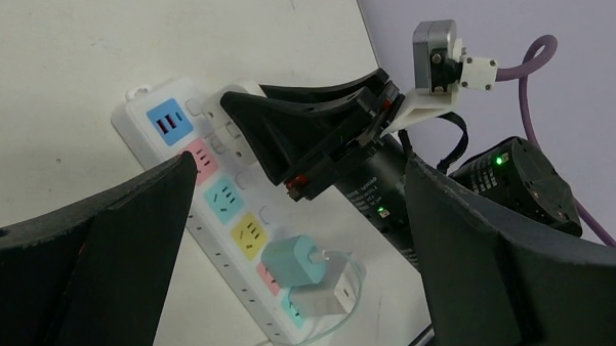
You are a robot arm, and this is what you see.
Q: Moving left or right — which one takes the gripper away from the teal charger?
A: Right
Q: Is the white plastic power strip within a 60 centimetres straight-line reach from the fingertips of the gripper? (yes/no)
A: Yes
